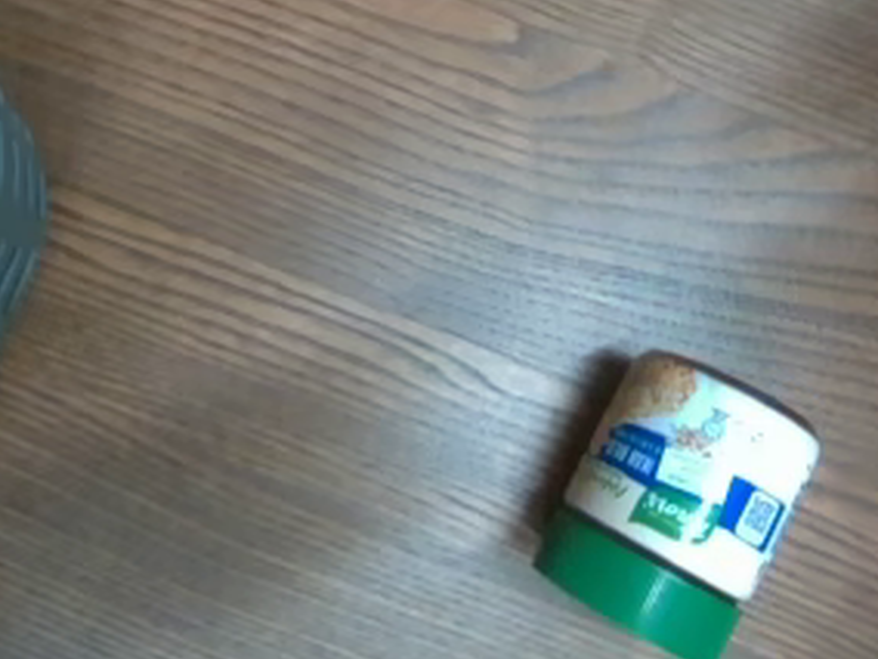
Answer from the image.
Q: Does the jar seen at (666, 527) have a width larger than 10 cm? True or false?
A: False.
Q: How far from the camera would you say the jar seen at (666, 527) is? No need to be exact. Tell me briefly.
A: Seen from the camera, the jar seen at (666, 527) lies at a depth of 31 cm.
